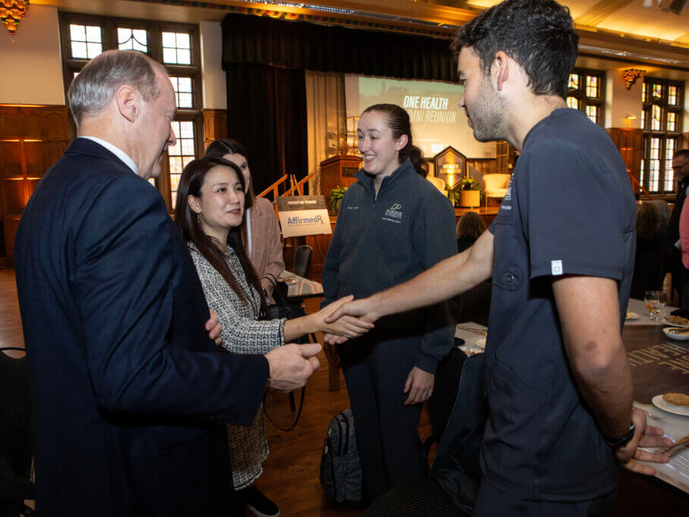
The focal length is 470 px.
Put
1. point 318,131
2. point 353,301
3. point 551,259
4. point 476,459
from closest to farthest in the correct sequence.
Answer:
point 551,259
point 476,459
point 353,301
point 318,131

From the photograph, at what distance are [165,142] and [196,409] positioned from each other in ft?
2.24

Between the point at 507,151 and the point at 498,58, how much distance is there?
45.6 ft

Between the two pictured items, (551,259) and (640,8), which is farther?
(640,8)

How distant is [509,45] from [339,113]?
37.0ft

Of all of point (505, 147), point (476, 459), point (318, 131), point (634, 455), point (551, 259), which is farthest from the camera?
point (505, 147)

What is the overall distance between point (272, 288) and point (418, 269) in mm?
1322

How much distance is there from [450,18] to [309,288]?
9.77 metres

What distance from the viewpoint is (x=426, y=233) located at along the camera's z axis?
6.38 ft

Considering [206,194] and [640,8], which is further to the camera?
[640,8]

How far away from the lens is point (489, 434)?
3.51ft

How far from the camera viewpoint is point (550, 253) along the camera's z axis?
0.83 meters

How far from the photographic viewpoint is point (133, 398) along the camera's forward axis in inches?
36.0

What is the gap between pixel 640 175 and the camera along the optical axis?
16.0 metres

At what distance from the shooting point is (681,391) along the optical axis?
5.30 feet

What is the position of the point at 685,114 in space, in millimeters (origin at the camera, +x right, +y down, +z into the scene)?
(12153, -5120, 16658)

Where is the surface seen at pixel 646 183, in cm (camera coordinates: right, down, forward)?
(1045, -259, 1619)

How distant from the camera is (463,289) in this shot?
152 cm

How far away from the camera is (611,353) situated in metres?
0.84

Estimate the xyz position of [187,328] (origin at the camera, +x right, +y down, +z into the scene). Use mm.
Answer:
(-363, 163, 1087)

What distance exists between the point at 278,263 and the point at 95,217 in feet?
8.16

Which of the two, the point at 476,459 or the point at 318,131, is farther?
the point at 318,131

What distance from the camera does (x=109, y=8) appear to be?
9.62 metres
